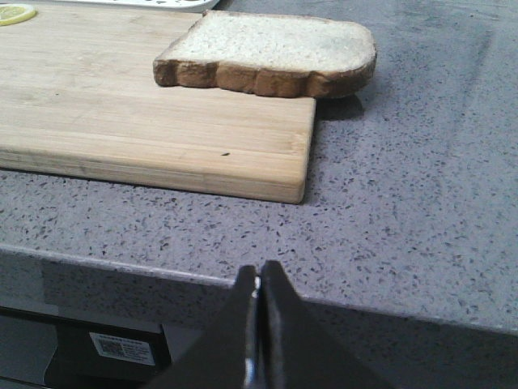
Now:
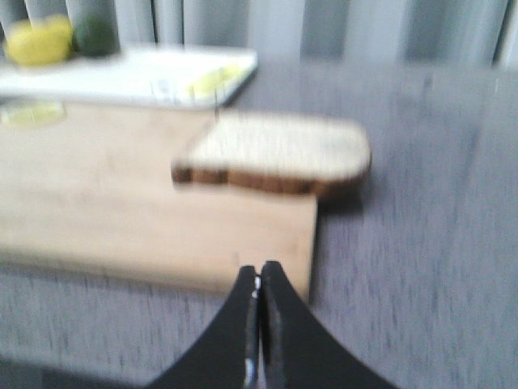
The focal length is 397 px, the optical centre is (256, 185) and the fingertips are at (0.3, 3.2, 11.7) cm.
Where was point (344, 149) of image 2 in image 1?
[347, 45]
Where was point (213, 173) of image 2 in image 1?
[200, 70]
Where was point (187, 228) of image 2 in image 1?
[171, 126]
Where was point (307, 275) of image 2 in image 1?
[303, 170]
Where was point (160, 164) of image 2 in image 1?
[142, 63]
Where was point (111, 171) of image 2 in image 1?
[88, 70]
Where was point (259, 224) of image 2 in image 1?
[250, 123]
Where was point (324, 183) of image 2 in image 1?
[323, 79]
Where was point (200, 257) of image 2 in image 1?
[186, 154]
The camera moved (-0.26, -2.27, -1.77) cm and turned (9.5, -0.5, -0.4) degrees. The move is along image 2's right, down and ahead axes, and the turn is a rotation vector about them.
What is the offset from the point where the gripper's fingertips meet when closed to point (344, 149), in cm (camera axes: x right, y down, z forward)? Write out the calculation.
In image 1: (347, 45)
Lens distortion: small
Without the rotation = (347, 45) rotated by (-9.5, 0.5, 0.4) degrees = (347, 116)
Disparity in y = 116 - 149 = -33 px
Pixels from centre = 116 - 185 = -69 px
Depth = (focal length * move down - pixels from centre * move ahead) / disparity = (397 * (-2.27) - (-69) * (-1.77)) / (-33) = (-901.19 - 122.13) / (-33) = -1023.32 / (-33) = 31.0 cm
Right of the camera = (x - centre x) * depth / focal length = (344 - 256) * 31.0 / 397 = 6.9 cm
Down from the camera = (y - centre y) * depth / focal length = (149 - 185) * 31.0 / 397 = -2.8 cm
From the fingertips = (right, down, depth) - fingertips = (6.9, -2.8, 31.0) - (0.3, 3.2, 11.7) = (6.6, -6.0, 19.3) cm
Between the fingers? no
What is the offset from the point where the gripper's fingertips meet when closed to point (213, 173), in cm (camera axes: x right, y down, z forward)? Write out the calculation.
In image 1: (200, 70)
Lens distortion: small
Without the rotation = (200, 70) rotated by (-9.5, 0.5, 0.4) degrees = (206, 138)
Disparity in y = 138 - 173 = -35 px
Pixels from centre = 138 - 185 = -47 px
Depth = (focal length * move down - pixels from centre * move ahead) / disparity = (397 * (-2.27) - (-47) * (-1.77)) / (-35) = (-901.19 - 83.19) / (-35) = -984.38 / (-35) = 28.1 cm
Right of the camera = (x - centre x) * depth / focal length = (213 - 256) * 28.1 / 397 = -3.0 cm
Down from the camera = (y - centre y) * depth / focal length = (173 - 185) * 28.1 / 397 = -0.8 cm
From the fingertips = (right, down, depth) - fingertips = (-3.0, -0.8, 28.1) - (0.3, 3.2, 11.7) = (-3.3, -4.0, 16.4) cm
Between the fingers? no
